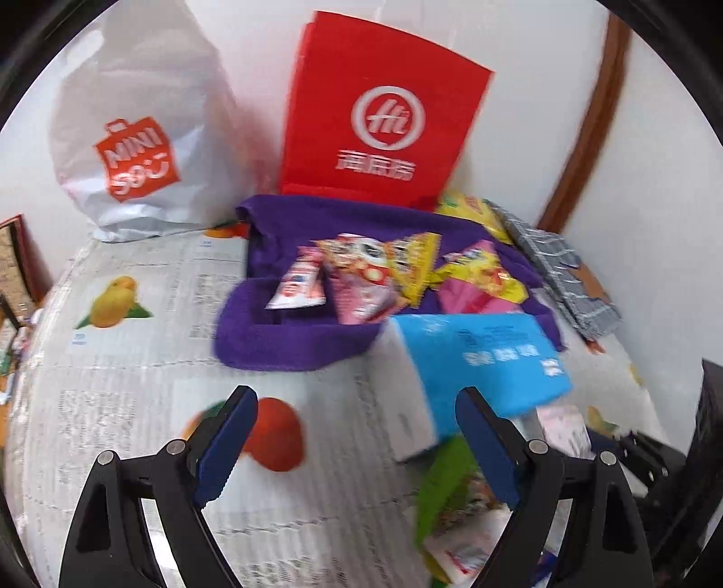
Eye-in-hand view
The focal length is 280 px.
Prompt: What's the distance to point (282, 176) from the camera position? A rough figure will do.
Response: The depth is 30 centimeters.

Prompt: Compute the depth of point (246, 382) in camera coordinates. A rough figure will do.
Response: Close to 18 centimeters.

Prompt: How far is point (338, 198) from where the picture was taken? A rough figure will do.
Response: Maybe 33 centimeters.

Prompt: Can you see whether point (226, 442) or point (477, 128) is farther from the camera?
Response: The farther one is point (477, 128).

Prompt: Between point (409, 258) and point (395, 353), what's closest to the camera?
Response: The closer one is point (395, 353).

